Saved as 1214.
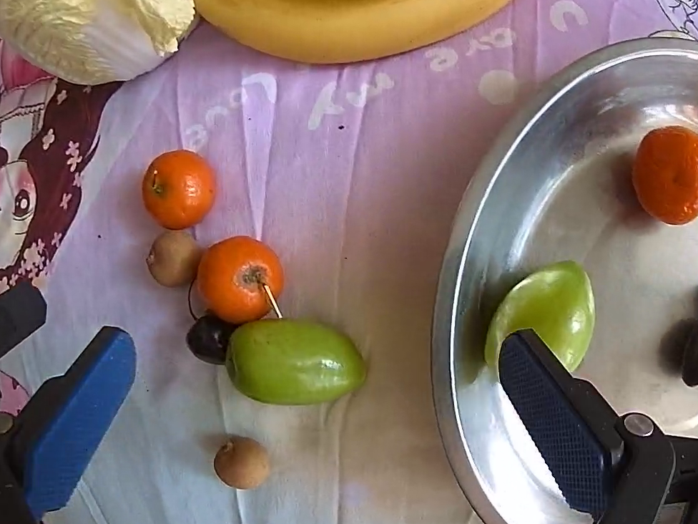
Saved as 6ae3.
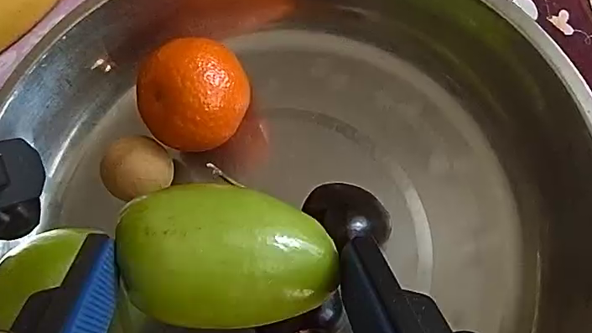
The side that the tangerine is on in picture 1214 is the right.
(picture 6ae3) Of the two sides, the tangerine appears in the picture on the left.
